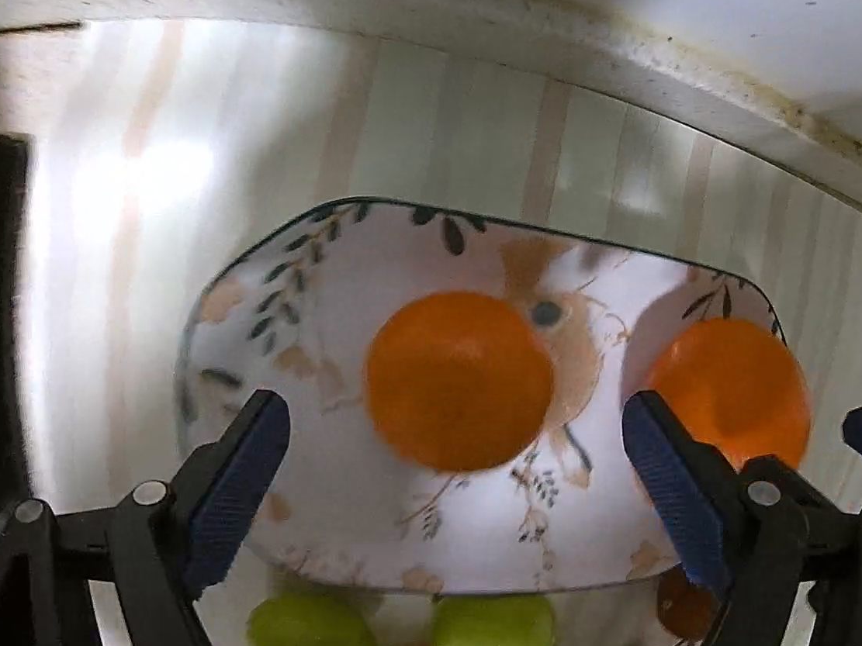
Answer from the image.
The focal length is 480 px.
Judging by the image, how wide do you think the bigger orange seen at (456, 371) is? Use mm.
Approximately 59 millimetres.
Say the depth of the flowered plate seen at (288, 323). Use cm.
Roughly 17.0 centimetres.
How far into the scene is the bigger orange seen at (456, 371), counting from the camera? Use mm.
About 138 millimetres.
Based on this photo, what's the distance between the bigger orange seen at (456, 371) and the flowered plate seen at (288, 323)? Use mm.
It comes to 71 millimetres.
